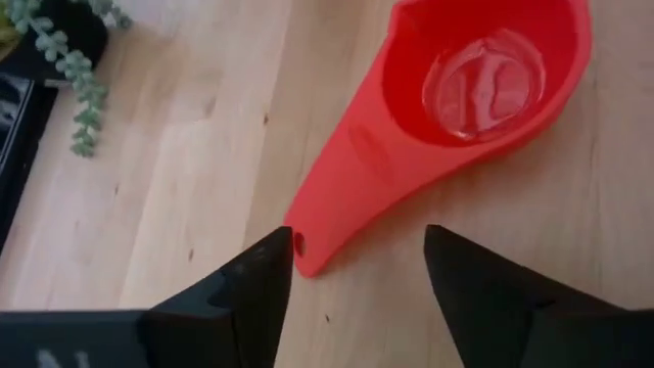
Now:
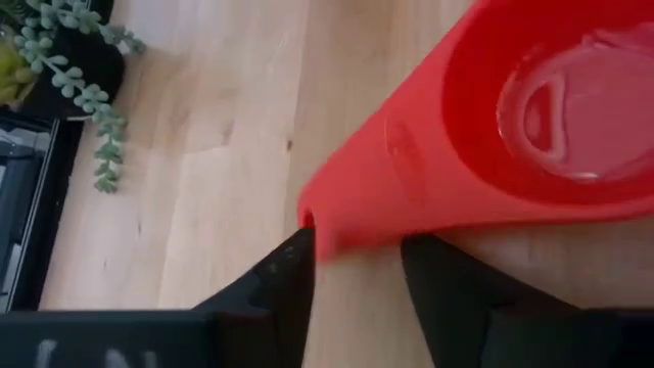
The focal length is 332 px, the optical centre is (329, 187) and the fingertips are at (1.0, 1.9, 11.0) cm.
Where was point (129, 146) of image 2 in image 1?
[108, 115]
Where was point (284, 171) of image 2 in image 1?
[259, 142]
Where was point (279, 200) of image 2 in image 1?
[253, 167]
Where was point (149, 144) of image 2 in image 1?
[130, 115]
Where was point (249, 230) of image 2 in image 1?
[224, 194]
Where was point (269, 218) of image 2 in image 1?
[242, 185]
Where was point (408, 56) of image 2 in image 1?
[368, 58]
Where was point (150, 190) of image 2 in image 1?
[128, 158]
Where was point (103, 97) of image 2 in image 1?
[87, 64]
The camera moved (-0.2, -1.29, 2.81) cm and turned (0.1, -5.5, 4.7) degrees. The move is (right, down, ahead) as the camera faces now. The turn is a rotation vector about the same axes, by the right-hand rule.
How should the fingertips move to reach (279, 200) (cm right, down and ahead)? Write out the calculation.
Same point in image 1: (253, 167)
Lens distortion: small
Corrected for the turn = (253, 167) rotated by (-0.1, 5.5, -4.7) degrees = (285, 173)
Shift in y = 173 - 200 = -27 px
Pixels from centre = 173 - 187 = -14 px
Depth = (focal length * move down - pixels from centre * move ahead) / shift = (332 * (-1.29) - (-14) * 2.81) / (-27) = (-428.28 - (-39.34)) / (-27) = -388.94 / (-27) = 14.4 cm
Right of the camera = (x - centre x) * depth / focal length = (279 - 329) * 14.4 / 332 = -2.2 cm
Down from the camera = (y - centre y) * depth / focal length = (200 - 187) * 14.4 / 332 = 0.6 cm
Offset = (right, down, depth) - fingertips = (-2.2, 0.6, 14.4) - (1.0, 1.9, 11.0) = (-3.2, -1.3, 3.4) cm
Would the fingertips close on that exact spot? no
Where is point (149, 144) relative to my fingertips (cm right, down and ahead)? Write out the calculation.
Same point in image 1: (130, 115)
Lens distortion: small
Corrected for the turn = (130, 115) rotated by (-0.1, 5.5, -4.7) degrees = (166, 134)
Shift in x = 166 - 149 = 17 px
Pixels from centre = 166 - 329 = -163 px
Depth = (focal length * move right - pixels from centre * move ahead) / shift = (332 * (-0.2) - (-163) * 2.81) / 17 = (-66.4 - (-458.03)) / 17 = 391.63 / 17 = 23.0 cm
Right of the camera = (x - centre x) * depth / focal length = (149 - 329) * 23.0 / 332 = -12.5 cm
Down from the camera = (y - centre y) * depth / focal length = (144 - 187) * 23.0 / 332 = -3.0 cm
Offset = (right, down, depth) - fingertips = (-12.5, -3.0, 23.0) - (1.0, 1.9, 11.0) = (-13.5, -4.9, 12.0) cm
Would the fingertips close on that exact spot? no
